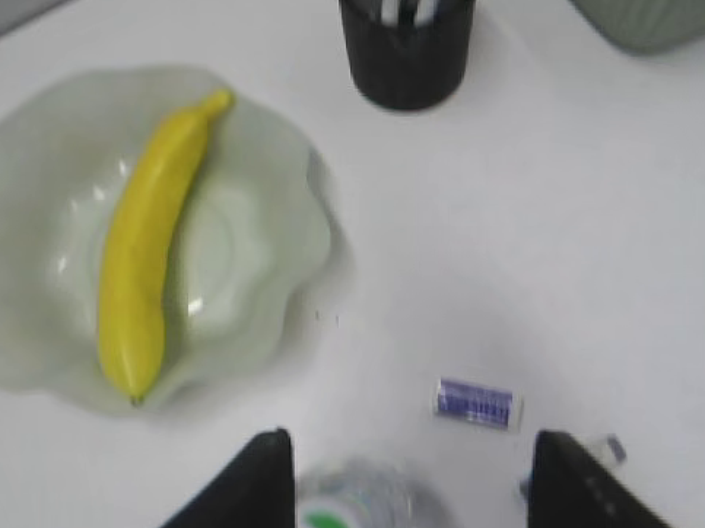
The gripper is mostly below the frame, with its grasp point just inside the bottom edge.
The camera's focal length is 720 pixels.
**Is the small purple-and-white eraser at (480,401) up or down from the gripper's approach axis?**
down

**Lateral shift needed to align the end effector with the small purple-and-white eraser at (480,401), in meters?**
right by 0.047 meters

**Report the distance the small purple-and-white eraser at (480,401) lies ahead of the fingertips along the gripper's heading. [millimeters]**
273 millimeters

